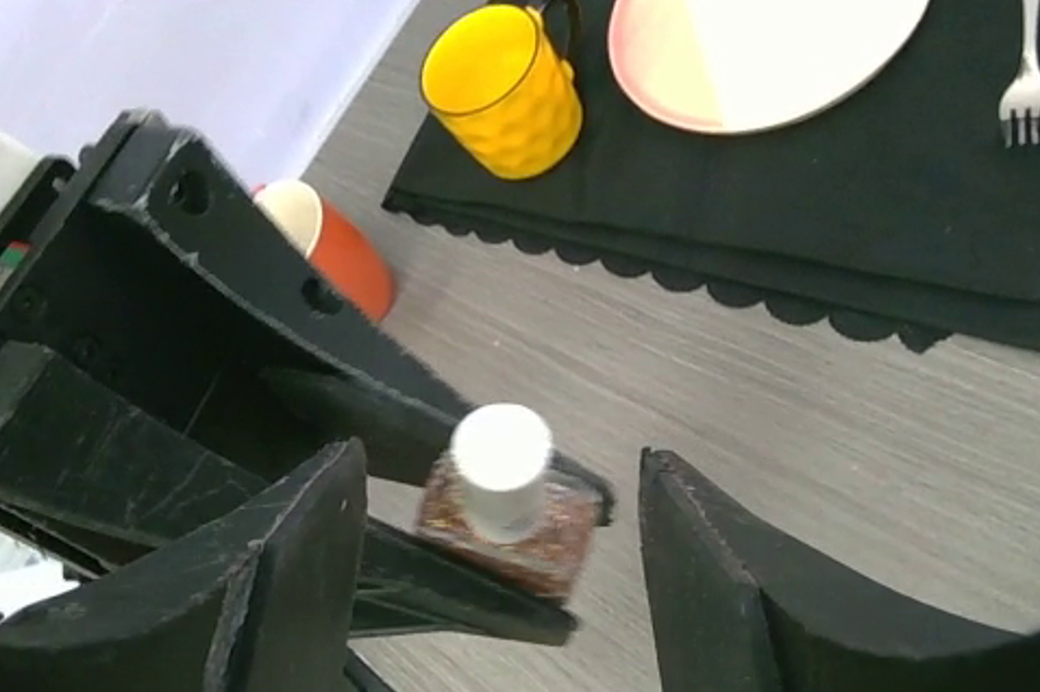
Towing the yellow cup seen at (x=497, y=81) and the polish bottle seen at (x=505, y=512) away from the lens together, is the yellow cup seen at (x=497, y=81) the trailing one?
no
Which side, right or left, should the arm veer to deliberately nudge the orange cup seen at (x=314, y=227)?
left
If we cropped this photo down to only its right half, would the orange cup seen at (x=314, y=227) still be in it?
no
